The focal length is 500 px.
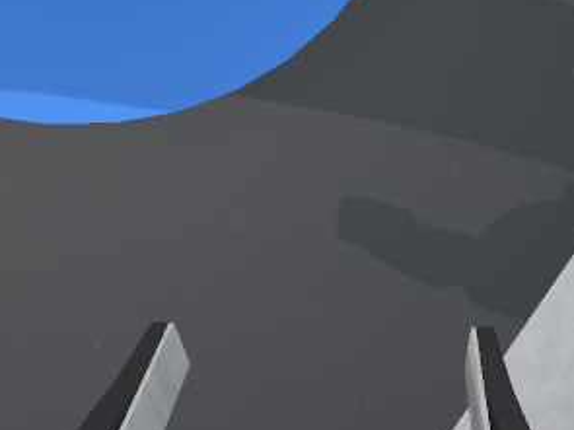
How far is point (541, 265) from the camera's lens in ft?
0.69

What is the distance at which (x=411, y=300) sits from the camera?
215mm

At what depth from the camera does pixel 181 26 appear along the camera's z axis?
16.1 centimetres

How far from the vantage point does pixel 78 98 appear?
165mm

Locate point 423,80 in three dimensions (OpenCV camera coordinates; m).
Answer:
(0.051, -0.050, 0.178)

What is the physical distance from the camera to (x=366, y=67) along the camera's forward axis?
6.94 inches

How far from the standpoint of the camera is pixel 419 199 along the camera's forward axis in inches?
7.73

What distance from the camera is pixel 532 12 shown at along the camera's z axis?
0.548 ft

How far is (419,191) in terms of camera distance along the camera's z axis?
195mm

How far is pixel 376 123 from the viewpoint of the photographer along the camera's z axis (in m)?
0.18
